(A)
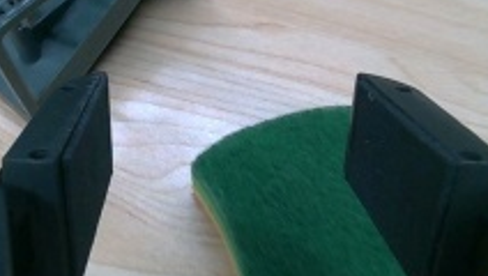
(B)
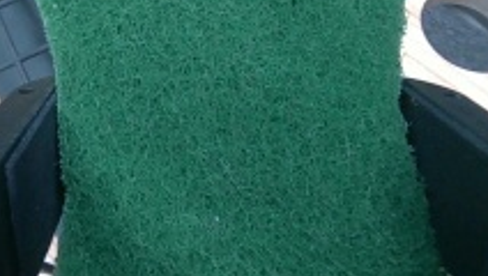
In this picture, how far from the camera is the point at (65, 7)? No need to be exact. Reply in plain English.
The point at (65, 7) sits about 9 cm away.
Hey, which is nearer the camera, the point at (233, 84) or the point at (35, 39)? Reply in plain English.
The point at (233, 84) is nearer.
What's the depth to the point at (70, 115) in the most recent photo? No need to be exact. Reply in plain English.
About 8 cm.
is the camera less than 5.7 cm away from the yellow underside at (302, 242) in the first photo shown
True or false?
False.
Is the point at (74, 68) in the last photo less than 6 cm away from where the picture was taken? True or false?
False.
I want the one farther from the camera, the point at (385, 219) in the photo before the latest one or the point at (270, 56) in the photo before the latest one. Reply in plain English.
The more distant is the point at (270, 56) in the photo before the latest one.
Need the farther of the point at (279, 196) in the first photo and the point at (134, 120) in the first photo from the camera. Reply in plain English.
I think the point at (134, 120) in the first photo.
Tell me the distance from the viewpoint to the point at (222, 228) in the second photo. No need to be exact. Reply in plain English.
That's 8 cm.
